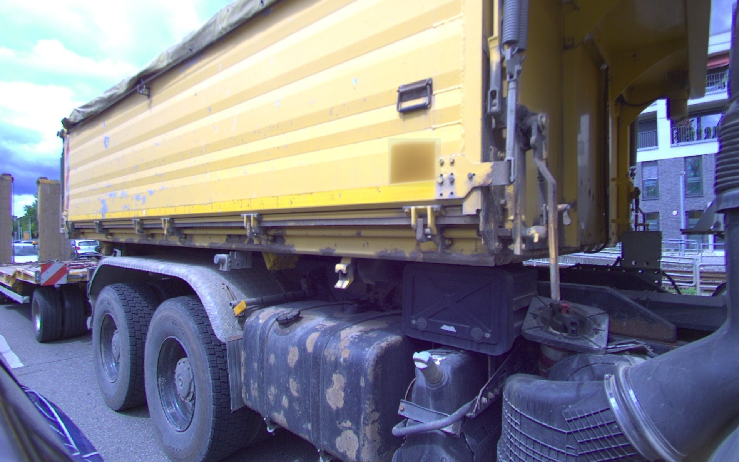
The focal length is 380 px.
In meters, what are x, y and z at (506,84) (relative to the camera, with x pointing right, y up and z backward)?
(0.39, 0.38, -1.04)

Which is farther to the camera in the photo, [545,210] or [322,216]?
[322,216]

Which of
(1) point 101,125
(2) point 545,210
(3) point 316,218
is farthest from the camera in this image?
(1) point 101,125

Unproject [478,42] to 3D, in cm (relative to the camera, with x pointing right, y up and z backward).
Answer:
(32, 50, -107)

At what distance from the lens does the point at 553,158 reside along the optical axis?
4.10 feet

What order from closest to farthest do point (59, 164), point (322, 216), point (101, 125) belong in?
1. point (322, 216)
2. point (101, 125)
3. point (59, 164)

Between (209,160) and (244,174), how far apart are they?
231 millimetres

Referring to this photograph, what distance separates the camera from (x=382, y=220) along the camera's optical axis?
136 centimetres

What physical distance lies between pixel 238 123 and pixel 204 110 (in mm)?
376

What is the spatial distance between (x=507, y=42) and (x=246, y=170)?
141 centimetres

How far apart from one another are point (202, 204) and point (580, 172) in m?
1.73

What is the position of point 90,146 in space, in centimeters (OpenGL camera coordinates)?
(-242, 72, -340)

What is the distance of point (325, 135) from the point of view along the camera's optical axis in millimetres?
1834

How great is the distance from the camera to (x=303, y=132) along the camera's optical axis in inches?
73.0

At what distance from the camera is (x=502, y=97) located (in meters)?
1.05

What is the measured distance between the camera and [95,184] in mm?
3346

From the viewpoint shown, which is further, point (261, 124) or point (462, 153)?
point (261, 124)

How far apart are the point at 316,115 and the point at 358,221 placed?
46 cm

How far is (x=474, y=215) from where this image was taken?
111 cm

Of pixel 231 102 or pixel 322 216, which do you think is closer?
pixel 322 216

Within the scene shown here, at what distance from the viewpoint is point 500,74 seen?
1051 mm

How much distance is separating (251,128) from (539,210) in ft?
3.86

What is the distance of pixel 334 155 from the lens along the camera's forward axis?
182 centimetres
